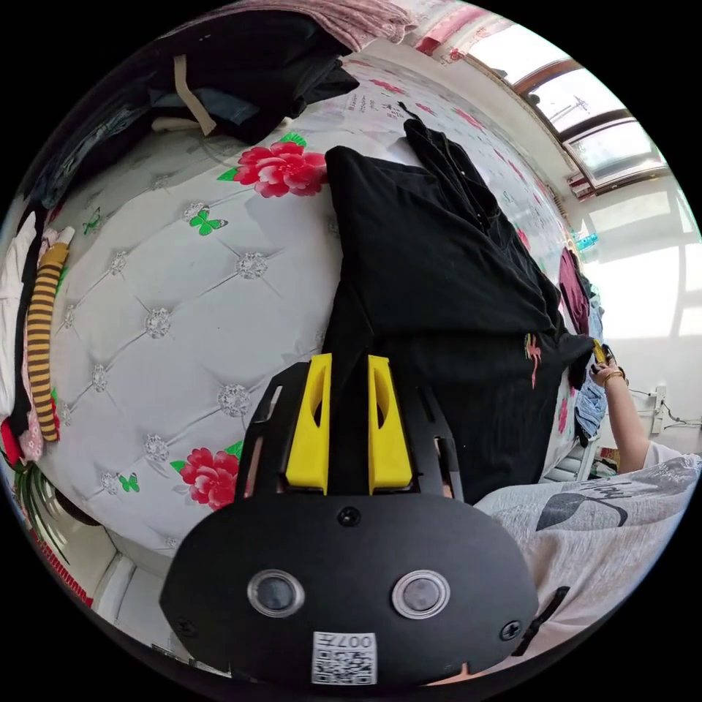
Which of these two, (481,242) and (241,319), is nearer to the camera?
(241,319)

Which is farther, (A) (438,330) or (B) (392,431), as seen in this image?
(A) (438,330)

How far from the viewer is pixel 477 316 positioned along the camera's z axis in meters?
0.231

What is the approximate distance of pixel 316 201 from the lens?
20.5cm

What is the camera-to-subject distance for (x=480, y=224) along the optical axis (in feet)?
0.871

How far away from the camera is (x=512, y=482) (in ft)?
0.882

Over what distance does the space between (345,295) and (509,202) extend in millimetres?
658

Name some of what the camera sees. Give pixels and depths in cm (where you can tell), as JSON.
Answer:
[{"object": "flowered bed", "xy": [183, 292], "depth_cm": 15.6}, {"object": "black long sleeve", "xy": [431, 270]}]

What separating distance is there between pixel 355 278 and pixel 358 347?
6.7 cm

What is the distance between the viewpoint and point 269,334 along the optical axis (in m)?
0.183

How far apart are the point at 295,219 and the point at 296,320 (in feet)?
0.392

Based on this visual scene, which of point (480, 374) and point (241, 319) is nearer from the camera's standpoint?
point (241, 319)

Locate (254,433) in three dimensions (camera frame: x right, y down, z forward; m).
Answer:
(-0.039, 0.031, 0.073)

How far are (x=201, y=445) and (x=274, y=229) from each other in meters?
0.233

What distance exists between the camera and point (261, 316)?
0.181 metres

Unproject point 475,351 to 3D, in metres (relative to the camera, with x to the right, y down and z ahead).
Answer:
(0.160, -0.007, 0.240)

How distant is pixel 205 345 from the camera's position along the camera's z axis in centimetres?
16.3

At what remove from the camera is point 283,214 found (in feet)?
0.628
